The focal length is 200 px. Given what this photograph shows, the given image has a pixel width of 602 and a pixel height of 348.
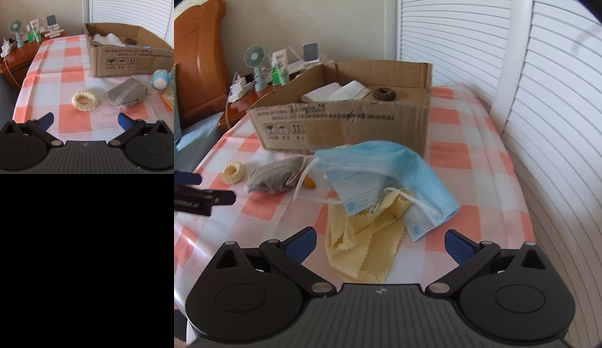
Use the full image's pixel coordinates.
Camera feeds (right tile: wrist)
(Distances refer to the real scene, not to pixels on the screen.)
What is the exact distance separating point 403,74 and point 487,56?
212 mm

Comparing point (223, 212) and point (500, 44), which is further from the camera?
point (500, 44)

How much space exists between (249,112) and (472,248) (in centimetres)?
30.8

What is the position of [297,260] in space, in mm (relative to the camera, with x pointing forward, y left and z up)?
(106, 51, -47)

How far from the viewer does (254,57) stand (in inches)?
22.86

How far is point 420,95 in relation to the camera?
0.367 m

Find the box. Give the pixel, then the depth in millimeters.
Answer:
(345,123), 220 millimeters

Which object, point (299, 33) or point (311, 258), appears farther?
point (299, 33)

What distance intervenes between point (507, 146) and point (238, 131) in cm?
55.7

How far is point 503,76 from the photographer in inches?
11.35

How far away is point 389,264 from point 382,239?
25mm

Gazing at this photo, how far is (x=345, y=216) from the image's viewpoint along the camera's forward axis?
17.2cm

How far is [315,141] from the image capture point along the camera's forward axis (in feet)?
0.822

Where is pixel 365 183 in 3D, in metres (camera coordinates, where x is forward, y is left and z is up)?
(0.178, 0.015, 0.000)

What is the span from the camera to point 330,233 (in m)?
0.181

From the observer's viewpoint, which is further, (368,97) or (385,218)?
(368,97)

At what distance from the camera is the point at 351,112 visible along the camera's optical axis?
208 mm

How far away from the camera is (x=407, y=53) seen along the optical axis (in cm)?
78.3
